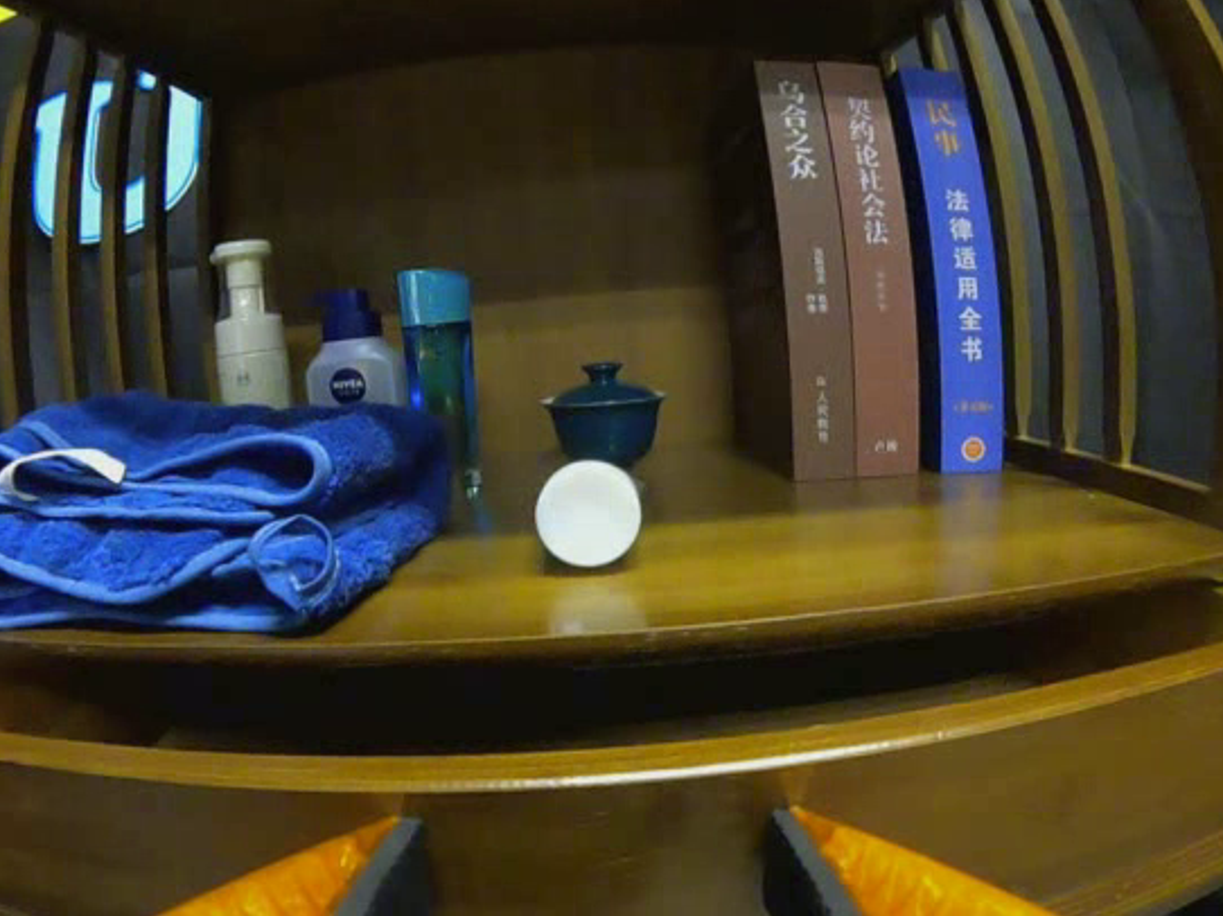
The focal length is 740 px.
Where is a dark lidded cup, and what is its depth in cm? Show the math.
Pixel: (603, 416)
Endpoints: (544, 403), (658, 422)
Span in the image = sqrt((658 - 544)**2 + (422 - 403)**2) = 116 px
Actual span ~ 6.5 cm
Distance = focal length * actual span / span in the image = 740 * 6.5 / 116 = 41.5 cm
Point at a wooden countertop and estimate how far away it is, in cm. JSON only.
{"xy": [887, 562], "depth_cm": 23.2}
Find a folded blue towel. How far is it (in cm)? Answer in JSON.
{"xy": [188, 511], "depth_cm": 20.4}
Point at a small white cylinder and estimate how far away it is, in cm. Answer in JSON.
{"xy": [590, 511], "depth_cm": 24.2}
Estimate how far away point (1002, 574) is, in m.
0.211
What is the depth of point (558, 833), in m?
0.131
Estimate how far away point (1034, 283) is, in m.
0.348
